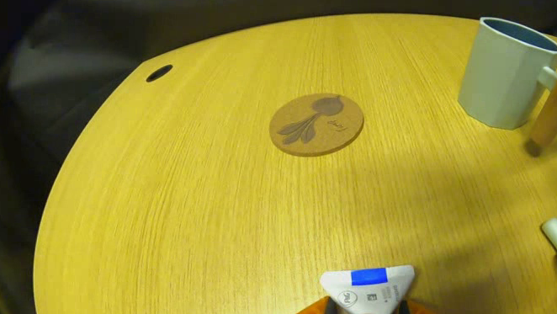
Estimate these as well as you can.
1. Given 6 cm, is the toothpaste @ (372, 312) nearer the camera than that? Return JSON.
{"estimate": false}
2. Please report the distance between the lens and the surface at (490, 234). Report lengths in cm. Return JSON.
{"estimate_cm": 13.1}
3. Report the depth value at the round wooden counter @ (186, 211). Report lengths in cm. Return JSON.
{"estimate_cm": 21.8}
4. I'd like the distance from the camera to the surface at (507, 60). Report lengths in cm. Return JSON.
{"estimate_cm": 13.8}
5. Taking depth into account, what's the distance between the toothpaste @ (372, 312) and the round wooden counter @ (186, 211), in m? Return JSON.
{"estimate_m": 0.170}
